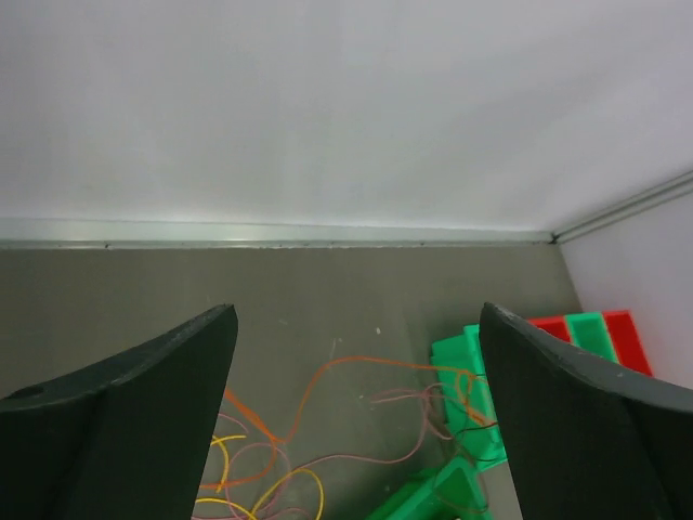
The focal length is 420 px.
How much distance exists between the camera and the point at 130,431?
0.082 meters

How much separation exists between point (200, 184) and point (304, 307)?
7.33 inches

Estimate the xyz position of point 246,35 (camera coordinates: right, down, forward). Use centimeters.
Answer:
(-6.5, -13.9, 25.8)

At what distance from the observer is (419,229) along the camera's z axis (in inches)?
26.94

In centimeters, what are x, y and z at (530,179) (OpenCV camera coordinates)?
(25.6, -11.7, 60.5)

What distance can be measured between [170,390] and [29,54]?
0.245 meters

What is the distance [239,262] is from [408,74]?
276mm

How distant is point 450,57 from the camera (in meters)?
0.321

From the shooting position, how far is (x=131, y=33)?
0.781 ft

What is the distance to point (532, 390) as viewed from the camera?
104mm

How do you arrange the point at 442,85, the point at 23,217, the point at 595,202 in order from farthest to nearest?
the point at 595,202
the point at 23,217
the point at 442,85

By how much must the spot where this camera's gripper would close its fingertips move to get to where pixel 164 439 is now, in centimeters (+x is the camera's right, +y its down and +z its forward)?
(-4.4, 2.2, -5.3)

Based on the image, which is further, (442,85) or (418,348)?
(418,348)

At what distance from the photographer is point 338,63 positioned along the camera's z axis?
0.984 ft

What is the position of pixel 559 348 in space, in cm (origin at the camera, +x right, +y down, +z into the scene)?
(4.9, 2.1, 9.9)

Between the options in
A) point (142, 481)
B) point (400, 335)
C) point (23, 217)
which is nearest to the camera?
point (142, 481)

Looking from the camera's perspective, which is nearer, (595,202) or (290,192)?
(290,192)

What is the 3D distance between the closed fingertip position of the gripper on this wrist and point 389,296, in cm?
44.8

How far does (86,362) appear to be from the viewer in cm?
37.1

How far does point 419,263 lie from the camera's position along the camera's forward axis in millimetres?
650

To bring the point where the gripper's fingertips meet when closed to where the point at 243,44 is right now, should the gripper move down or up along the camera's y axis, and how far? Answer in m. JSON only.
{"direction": "up", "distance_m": 0.155}

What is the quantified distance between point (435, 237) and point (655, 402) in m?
0.645

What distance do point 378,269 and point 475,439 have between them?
0.252 meters

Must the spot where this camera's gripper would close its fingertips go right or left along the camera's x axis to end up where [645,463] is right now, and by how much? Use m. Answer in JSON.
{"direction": "right", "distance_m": 0.043}

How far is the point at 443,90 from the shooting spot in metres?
0.358

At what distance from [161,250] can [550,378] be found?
0.427 metres

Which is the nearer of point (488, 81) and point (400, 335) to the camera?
point (488, 81)
